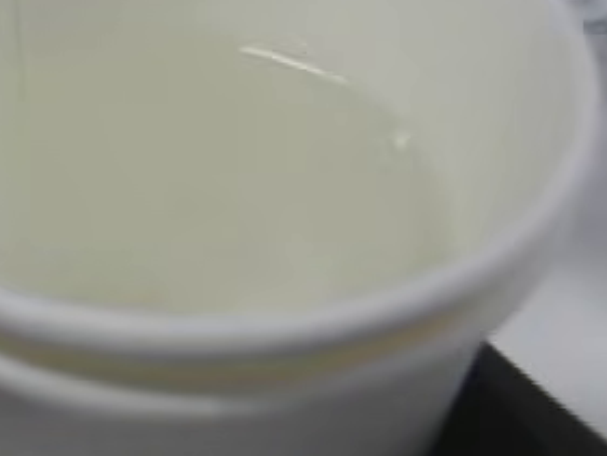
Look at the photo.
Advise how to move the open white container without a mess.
Keep it upright and move it slowly with a gentle grip so the liquid inside doesn't spill.
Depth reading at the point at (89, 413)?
0.073 meters
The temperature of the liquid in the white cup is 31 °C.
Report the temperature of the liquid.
The liquid is at 31 °C.
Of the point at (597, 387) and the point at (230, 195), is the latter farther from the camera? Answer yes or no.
no
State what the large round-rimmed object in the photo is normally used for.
Holding drinks
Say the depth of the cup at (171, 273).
0.143 meters
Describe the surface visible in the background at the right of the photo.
It is a pale, whitish surface that looks blurry.
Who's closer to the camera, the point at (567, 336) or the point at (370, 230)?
the point at (370, 230)
